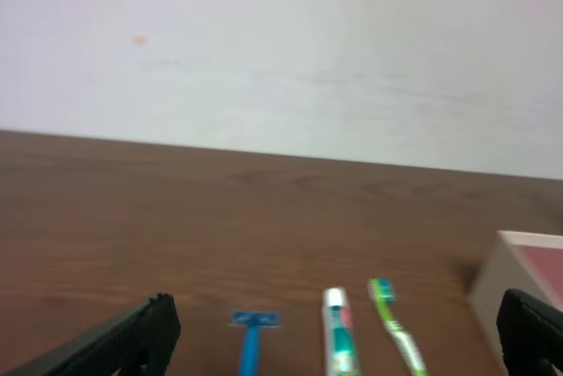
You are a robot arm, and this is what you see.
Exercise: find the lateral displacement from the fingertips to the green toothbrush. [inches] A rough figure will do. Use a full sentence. Taken left-right from the claw, the green toothbrush is located 2 inches right.
